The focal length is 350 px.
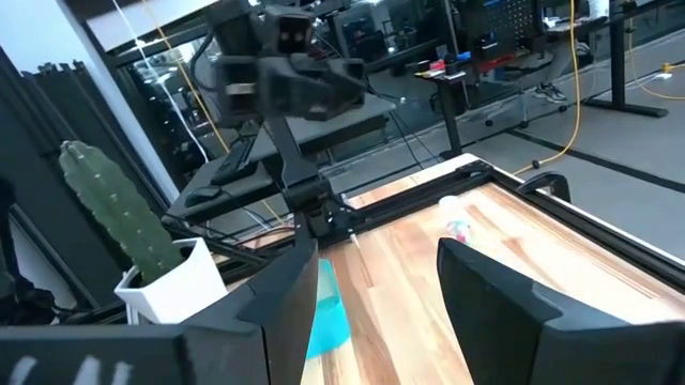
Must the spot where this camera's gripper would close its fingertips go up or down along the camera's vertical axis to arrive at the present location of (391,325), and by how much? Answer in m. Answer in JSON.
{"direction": "down", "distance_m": 0.160}

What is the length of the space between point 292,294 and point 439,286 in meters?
0.46

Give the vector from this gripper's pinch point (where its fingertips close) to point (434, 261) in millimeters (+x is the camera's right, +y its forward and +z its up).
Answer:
(123, 440, -91)

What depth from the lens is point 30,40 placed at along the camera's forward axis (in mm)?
2662

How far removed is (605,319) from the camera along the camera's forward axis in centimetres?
5.9

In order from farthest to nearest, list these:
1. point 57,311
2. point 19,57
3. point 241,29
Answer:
point 19,57
point 57,311
point 241,29

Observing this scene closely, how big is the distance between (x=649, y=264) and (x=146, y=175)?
11.238ft

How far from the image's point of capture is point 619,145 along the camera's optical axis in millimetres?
2228

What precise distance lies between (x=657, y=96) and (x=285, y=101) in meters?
3.41

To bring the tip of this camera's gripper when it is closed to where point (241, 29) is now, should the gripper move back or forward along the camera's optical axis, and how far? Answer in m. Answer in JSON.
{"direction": "forward", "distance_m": 0.277}

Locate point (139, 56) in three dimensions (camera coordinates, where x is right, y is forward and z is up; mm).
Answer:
(-1957, 3200, 1271)

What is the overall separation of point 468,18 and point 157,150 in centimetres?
290.2

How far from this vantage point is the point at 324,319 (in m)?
0.44

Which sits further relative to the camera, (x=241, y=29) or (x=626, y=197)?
(x=626, y=197)

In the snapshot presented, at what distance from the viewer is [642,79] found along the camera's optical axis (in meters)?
3.02

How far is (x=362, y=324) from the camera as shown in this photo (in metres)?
0.48

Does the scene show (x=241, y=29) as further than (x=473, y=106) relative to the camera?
No

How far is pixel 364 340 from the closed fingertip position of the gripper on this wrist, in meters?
0.39

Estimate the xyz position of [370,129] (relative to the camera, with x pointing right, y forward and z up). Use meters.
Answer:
(0.063, 1.031, 0.185)

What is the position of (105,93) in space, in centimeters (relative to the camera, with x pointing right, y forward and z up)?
(-212.3, 298.1, 85.9)

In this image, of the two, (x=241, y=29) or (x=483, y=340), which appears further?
(x=241, y=29)

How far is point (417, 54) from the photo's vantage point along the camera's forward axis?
11.049 feet

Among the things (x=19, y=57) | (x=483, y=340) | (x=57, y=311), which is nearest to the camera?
(x=483, y=340)

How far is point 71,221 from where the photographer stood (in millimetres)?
2504

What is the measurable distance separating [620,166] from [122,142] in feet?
12.10

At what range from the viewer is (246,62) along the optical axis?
0.35 metres

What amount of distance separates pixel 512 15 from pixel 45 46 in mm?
3470
